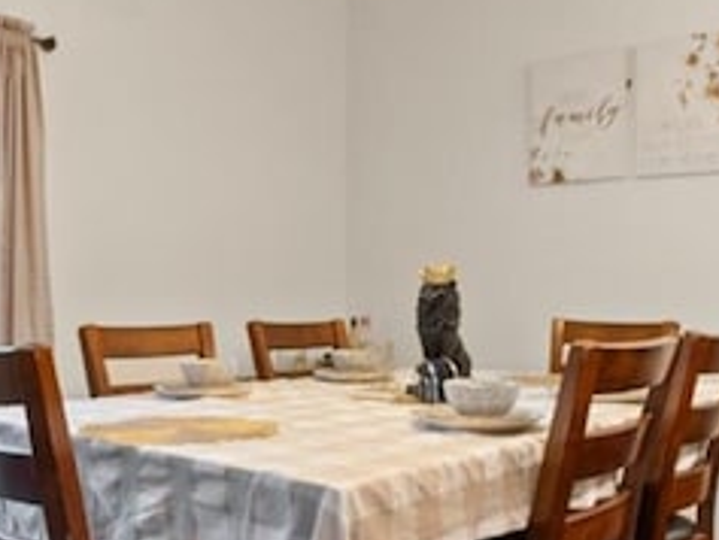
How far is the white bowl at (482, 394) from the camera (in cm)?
168.2
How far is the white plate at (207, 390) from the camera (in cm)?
219.3
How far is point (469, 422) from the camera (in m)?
1.685
